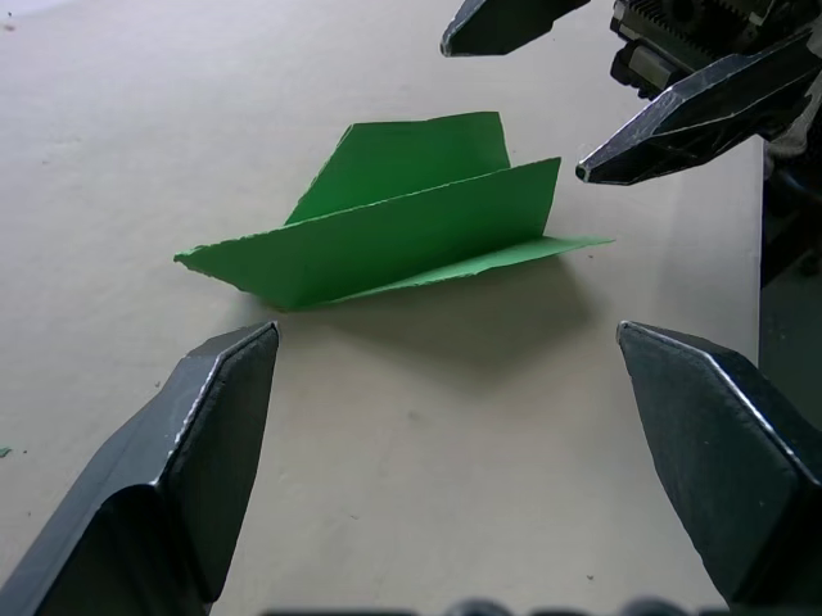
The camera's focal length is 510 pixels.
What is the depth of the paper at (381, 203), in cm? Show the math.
Actual span ≈ 5.6 cm
Edges: (366, 125), (398, 287)
Apparent span = √((398 - 366)² + (287 - 125)²) = 165 px
Depth = focal length × actual span / apparent span = 510 × 5.6 / 165 = 17.3 cm
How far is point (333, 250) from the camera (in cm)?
15.4
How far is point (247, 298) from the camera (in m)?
0.158
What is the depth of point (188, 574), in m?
0.064
